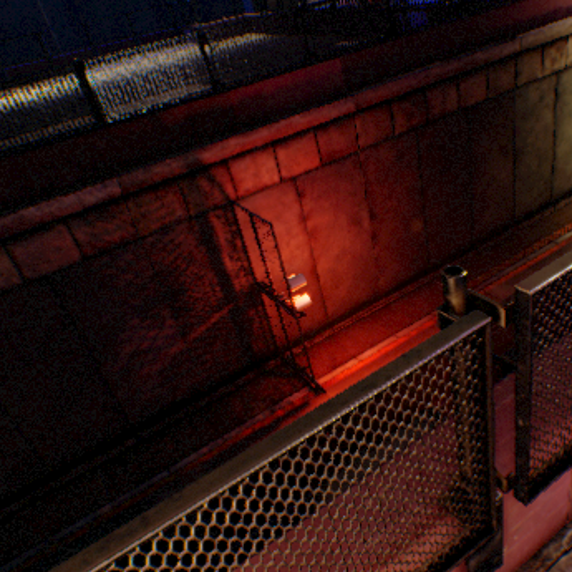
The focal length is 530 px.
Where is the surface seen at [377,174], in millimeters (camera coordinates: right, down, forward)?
(2612, -3072, 14687)

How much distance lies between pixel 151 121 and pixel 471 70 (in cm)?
898

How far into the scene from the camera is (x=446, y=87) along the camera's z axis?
14697 mm

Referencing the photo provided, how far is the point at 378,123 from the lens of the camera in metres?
14.1

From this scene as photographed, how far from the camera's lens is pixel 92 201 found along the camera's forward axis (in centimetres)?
1134

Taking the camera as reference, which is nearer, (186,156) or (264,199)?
(186,156)

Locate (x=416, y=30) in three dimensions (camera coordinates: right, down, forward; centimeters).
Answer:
(364, -694, 1439)

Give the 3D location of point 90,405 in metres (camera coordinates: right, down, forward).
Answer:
(-4.53, 2.86, 13.14)

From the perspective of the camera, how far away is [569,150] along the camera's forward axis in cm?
1833

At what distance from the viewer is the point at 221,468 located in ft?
4.54

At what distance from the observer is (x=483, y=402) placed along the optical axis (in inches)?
72.7

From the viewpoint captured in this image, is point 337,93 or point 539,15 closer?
point 337,93

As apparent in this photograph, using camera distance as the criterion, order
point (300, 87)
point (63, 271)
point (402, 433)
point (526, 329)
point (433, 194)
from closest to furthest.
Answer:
point (526, 329), point (402, 433), point (63, 271), point (300, 87), point (433, 194)

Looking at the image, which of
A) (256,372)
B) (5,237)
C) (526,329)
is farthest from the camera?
(256,372)

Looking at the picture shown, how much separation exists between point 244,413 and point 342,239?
5.43 meters

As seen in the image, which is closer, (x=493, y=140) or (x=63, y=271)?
(x=63, y=271)

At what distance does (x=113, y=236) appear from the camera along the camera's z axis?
470 inches

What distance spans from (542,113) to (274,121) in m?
10.0

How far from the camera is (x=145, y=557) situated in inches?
468

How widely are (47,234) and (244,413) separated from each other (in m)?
6.19

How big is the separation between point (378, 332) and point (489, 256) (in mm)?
5185

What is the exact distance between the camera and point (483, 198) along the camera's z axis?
672 inches

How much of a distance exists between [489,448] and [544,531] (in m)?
1.63
